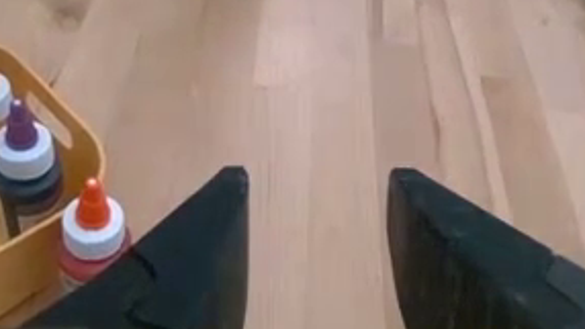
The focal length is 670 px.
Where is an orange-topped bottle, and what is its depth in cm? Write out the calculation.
Pixel: (95, 240)
Endpoints: (59, 259), (120, 204)
Apparent size = sqrt((120 - 59)**2 + (259 - 204)**2) = 82 px
Physical size ~ 3.7 cm
Depth = focal length * physical size / apparent size = 670 * 3.7 / 82 = 30.2 cm
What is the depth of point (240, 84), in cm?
50.8
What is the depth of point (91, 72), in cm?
49.6
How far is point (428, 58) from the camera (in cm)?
56.6
